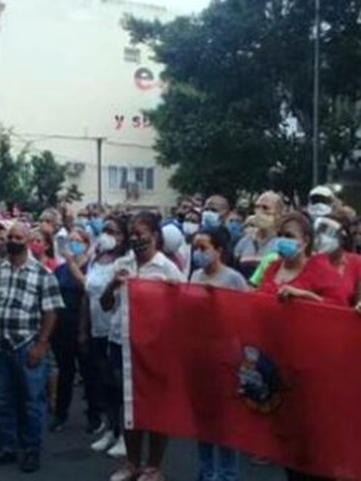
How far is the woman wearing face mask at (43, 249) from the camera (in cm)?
829.7
